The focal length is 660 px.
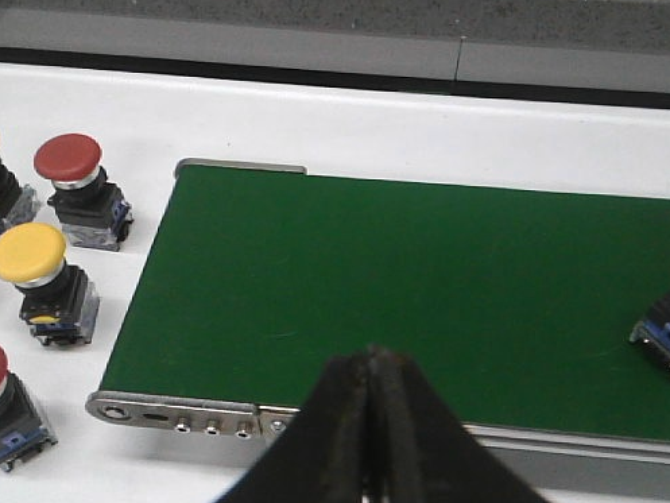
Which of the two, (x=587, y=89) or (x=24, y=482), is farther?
(x=587, y=89)

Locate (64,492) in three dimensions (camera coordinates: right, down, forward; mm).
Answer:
(-140, 125, 355)

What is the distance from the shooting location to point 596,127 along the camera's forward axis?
20.44 inches

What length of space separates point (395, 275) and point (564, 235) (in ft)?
0.33

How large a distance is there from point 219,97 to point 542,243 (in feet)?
0.99

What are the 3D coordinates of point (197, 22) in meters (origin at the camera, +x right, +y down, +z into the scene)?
(-0.106, -0.178, 0.522)

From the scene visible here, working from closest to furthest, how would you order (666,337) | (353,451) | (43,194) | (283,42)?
(353,451) → (666,337) → (43,194) → (283,42)

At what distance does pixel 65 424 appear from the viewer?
1.242 feet

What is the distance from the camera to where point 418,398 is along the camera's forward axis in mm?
92

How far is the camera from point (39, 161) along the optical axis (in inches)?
15.68

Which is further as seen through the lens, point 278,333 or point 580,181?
point 580,181

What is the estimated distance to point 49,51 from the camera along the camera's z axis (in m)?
0.57

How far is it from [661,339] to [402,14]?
0.30m

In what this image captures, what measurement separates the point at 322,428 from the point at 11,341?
1.245ft

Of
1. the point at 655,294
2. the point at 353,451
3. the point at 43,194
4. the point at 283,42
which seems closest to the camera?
the point at 353,451

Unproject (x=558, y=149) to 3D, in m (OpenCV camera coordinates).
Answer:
(0.172, -0.079, 0.505)

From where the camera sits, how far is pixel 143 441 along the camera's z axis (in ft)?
1.22

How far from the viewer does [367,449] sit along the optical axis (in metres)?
0.10

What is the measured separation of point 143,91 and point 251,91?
87 mm

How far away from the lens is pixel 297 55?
0.54m

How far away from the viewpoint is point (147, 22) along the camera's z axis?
0.53 metres

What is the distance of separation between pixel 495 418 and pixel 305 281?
0.12 meters

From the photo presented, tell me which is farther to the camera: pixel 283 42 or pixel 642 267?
pixel 283 42
